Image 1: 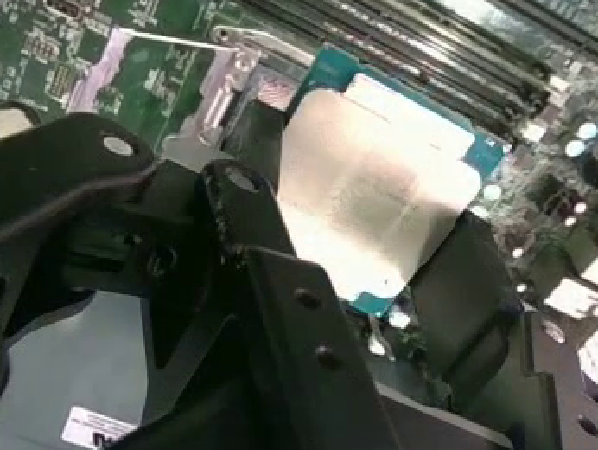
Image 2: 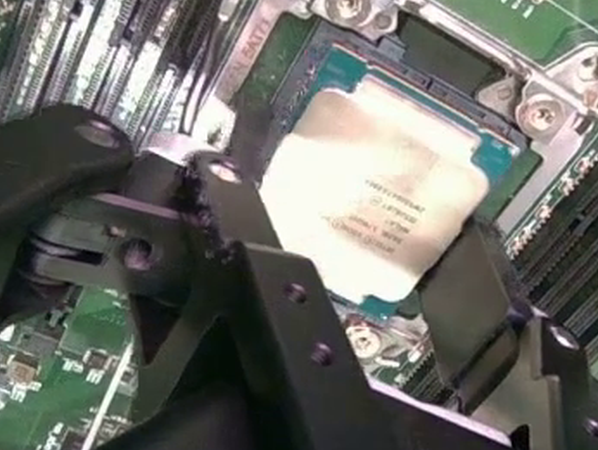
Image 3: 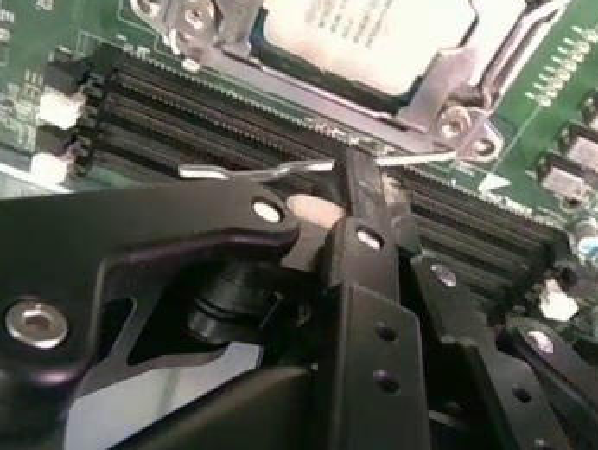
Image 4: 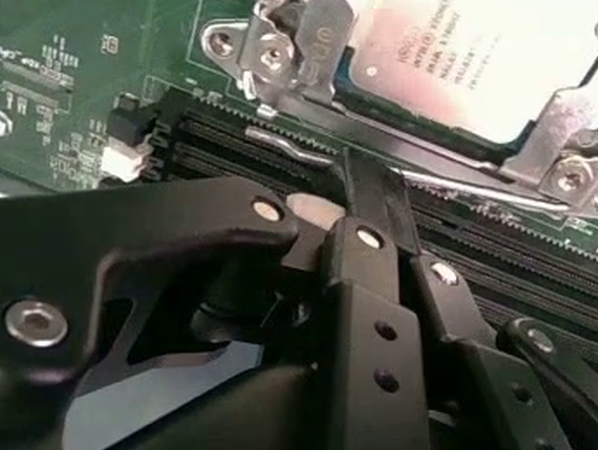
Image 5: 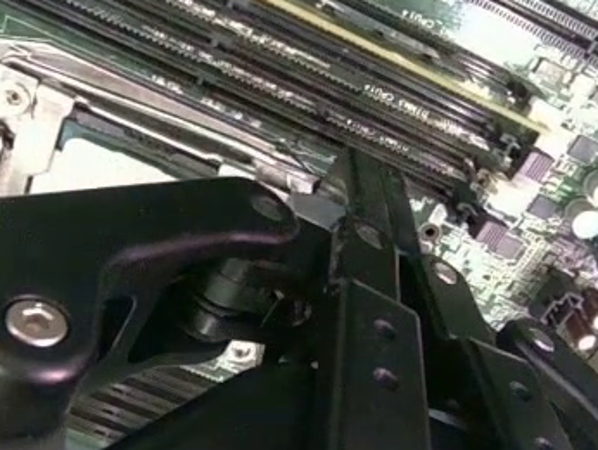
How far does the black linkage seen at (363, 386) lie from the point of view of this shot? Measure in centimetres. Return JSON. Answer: {"value_cm": 7.9}
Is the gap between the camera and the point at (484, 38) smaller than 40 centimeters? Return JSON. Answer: {"value": true}
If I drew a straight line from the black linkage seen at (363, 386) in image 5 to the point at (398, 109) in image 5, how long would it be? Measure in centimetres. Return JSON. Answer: {"value_cm": 10.8}
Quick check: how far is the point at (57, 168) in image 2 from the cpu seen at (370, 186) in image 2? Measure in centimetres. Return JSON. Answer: {"value_cm": 7.1}
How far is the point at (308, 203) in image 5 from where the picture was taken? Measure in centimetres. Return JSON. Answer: {"value_cm": 13.3}
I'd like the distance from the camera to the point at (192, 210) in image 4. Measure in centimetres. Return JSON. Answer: {"value_cm": 10.3}
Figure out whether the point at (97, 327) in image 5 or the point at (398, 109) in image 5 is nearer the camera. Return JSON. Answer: {"value": "point at (97, 327) in image 5"}
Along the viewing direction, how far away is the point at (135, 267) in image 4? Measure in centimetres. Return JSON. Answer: {"value_cm": 9.0}
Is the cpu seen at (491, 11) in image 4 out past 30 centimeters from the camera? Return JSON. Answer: {"value": false}
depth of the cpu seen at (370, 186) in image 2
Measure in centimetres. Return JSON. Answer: {"value_cm": 14.6}
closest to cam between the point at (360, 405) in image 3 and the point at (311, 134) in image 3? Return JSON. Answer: {"value": "point at (360, 405) in image 3"}
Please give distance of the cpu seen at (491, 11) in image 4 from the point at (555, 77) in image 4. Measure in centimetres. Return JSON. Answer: {"value_cm": 1.9}
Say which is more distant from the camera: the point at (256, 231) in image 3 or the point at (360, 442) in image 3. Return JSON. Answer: {"value": "point at (256, 231) in image 3"}
